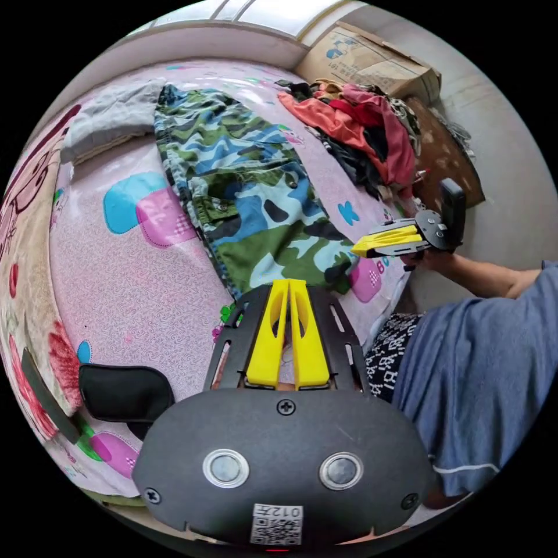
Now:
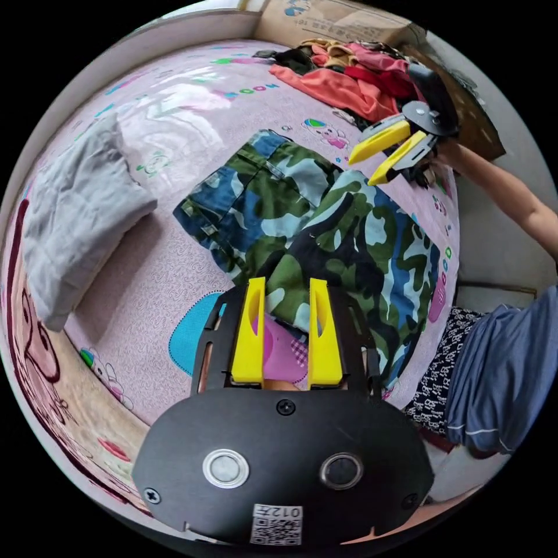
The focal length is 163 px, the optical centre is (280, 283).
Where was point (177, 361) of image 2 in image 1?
[105, 201]
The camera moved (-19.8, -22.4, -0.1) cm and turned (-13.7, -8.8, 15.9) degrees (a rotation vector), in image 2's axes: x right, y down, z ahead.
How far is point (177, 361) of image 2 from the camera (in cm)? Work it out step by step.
Same point in image 1: (105, 201)
Lens distortion: too large to triangulate
Estimated depth: about 19.9 cm
